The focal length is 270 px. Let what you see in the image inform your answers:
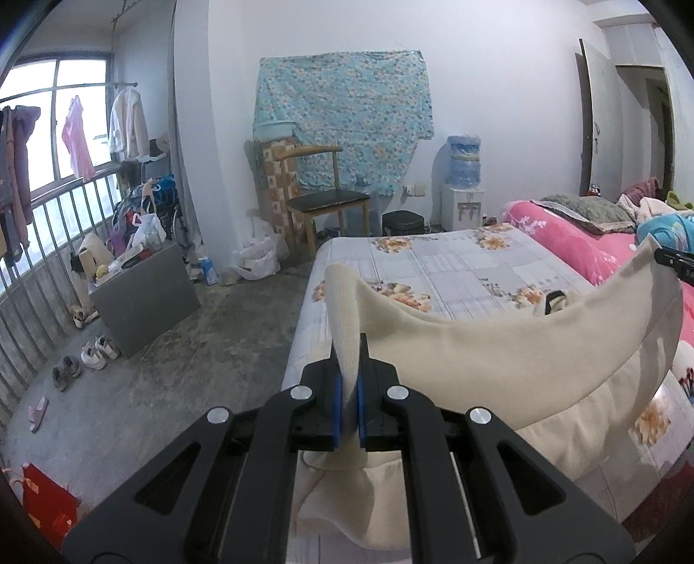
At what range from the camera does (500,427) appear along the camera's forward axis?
5.5cm

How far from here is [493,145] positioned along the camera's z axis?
1.723 meters

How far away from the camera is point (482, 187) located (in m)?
1.905

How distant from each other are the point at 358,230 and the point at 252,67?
157.9 cm

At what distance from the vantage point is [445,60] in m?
1.437

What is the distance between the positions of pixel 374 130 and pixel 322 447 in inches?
80.32

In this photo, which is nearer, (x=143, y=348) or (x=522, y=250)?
(x=522, y=250)

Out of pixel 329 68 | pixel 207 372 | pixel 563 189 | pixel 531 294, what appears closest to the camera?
pixel 531 294

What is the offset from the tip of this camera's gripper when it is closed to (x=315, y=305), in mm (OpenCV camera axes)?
(-57, 17, 334)

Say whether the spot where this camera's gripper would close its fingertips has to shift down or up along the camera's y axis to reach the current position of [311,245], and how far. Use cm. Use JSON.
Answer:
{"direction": "up", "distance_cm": 20.0}

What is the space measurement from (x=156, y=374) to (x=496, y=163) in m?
2.616

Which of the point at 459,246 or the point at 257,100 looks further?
the point at 257,100

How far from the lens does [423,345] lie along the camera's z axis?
15.8cm

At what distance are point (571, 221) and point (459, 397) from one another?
0.855 metres

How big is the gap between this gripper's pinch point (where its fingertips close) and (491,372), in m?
0.105

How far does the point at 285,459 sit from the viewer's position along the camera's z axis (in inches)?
1.95

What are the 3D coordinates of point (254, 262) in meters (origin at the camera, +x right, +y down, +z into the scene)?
(-0.554, -0.082, 1.503)

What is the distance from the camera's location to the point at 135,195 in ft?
4.590

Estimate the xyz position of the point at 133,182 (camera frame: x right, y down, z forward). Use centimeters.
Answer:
(-198.8, -86.5, 174.5)

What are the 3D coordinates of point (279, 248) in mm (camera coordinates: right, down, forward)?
(-455, -181, 1718)

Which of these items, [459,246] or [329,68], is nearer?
[459,246]

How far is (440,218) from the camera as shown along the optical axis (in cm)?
204.3

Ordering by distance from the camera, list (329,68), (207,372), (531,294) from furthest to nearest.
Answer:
(329,68), (207,372), (531,294)

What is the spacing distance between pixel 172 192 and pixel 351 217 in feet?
4.321

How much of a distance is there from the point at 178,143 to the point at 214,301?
3.544ft

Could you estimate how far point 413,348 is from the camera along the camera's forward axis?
0.512ft

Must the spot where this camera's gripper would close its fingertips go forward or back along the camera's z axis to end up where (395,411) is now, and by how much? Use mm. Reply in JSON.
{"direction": "back", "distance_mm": 63}
